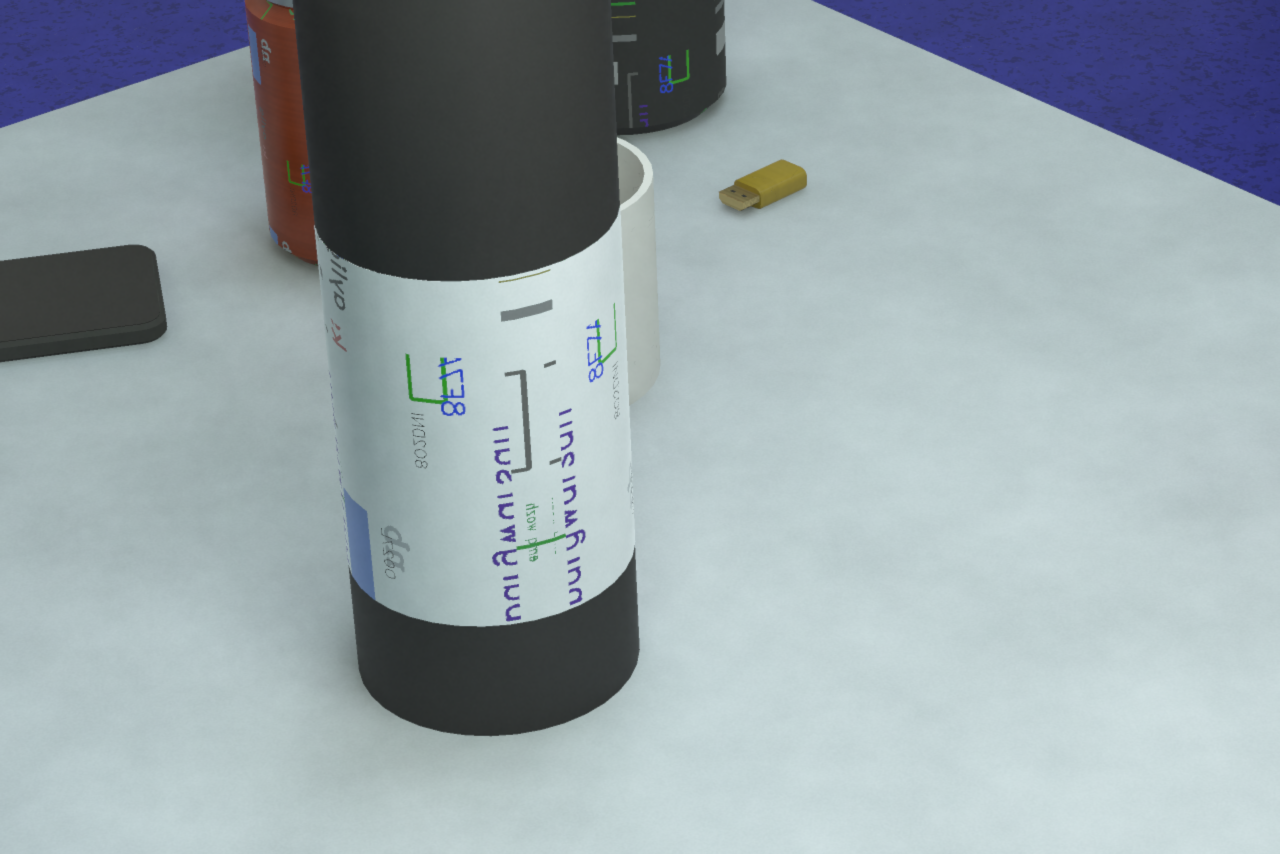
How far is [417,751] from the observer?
0.960 metres

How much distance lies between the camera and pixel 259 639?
3.328ft

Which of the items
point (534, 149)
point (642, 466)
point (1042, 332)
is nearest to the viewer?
point (534, 149)

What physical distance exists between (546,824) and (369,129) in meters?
0.209

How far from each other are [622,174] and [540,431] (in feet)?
0.807

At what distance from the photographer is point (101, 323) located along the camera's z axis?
1.181m

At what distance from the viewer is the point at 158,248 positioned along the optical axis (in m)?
1.249

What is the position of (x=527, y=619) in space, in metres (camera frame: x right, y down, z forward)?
(-0.033, 0.057, 0.946)

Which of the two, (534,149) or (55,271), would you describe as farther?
(55,271)

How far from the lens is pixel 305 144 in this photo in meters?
1.197

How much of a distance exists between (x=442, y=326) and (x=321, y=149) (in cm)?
5.9

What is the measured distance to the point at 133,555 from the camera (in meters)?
1.059

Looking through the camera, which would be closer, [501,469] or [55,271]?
[501,469]

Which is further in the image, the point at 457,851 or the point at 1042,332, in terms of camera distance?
the point at 1042,332

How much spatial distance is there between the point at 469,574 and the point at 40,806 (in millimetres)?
144

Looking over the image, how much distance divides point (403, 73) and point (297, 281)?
1.227ft

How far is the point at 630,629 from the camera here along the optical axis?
982 millimetres

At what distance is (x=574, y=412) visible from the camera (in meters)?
0.920

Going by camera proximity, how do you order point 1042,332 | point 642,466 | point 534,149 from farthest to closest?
point 1042,332 > point 642,466 > point 534,149

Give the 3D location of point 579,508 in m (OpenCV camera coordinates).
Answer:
(-0.018, 0.024, 0.937)

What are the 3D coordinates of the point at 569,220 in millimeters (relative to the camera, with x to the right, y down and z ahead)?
(-20, -57, 891)

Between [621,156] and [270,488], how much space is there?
174mm

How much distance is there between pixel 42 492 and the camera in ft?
3.595
